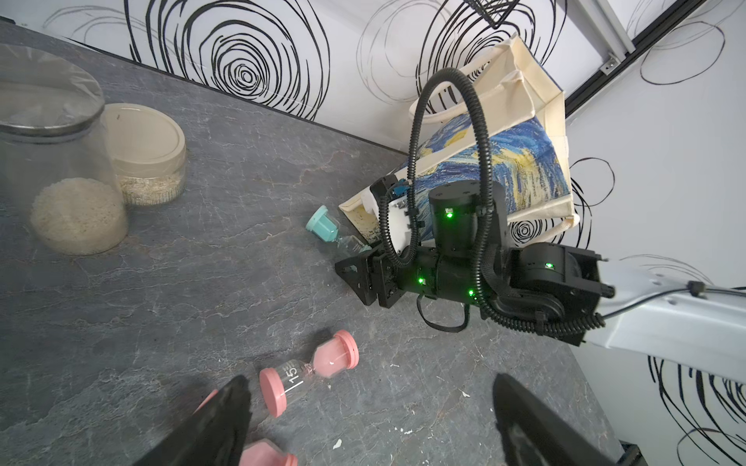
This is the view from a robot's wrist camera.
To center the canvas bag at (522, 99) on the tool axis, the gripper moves 16.8 centimeters to the right and 8.4 centimeters up.
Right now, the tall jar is 29.9 centimeters from the gripper tips.
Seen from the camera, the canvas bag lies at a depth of 28.9 centimeters.
